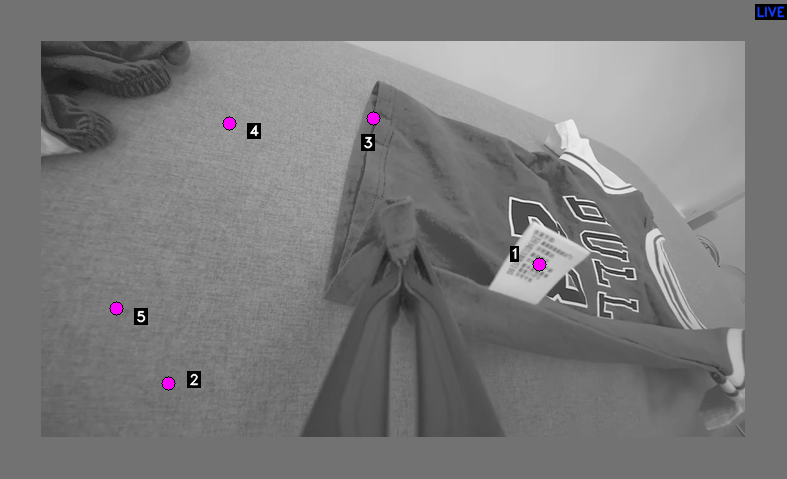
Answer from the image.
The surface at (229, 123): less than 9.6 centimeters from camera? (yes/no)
No.
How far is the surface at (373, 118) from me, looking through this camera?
24.3 centimeters.
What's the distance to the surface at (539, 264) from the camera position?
10.7 centimeters.
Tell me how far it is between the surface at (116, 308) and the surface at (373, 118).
21.7 centimeters.
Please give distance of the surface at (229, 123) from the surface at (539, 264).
21.3 centimeters.
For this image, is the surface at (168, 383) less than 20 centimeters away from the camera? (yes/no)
Yes.
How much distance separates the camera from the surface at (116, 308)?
11.9 centimeters.
